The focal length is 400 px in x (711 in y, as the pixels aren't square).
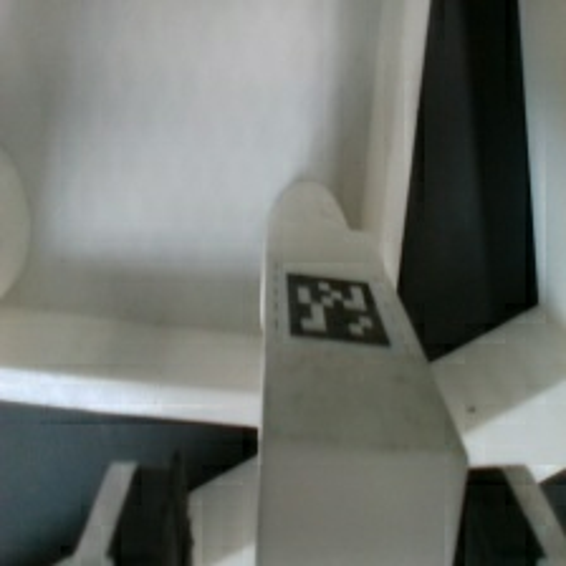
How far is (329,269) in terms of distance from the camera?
0.103 meters

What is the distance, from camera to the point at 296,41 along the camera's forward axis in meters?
0.137

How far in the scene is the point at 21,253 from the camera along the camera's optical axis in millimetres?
146

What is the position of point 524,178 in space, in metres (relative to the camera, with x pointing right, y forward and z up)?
(0.090, 0.152, 0.021)

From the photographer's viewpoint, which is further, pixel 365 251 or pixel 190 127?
pixel 190 127

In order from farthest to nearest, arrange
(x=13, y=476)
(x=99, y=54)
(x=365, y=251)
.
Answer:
(x=13, y=476), (x=99, y=54), (x=365, y=251)

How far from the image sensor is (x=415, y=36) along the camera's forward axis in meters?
0.115

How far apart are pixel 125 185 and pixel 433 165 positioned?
0.113 meters

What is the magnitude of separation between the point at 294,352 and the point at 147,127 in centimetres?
9.1

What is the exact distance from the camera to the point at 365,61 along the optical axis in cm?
13.9

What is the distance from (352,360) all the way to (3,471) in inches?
6.41

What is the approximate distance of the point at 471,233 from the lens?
15.5 cm

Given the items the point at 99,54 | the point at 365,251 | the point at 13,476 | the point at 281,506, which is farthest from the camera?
the point at 13,476

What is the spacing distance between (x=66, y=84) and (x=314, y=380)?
11.5 centimetres

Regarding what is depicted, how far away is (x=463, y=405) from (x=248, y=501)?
0.273ft

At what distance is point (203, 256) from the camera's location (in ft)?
0.492

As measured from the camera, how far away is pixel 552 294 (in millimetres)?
151

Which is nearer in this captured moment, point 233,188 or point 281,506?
point 281,506

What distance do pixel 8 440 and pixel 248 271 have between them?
0.351 ft

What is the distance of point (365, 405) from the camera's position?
2.58 inches

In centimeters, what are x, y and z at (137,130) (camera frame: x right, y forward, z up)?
(-5.2, 14.0, 2.9)

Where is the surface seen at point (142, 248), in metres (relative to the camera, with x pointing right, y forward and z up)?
(-0.054, 0.149, 0.006)

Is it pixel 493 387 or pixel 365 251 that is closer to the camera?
pixel 365 251
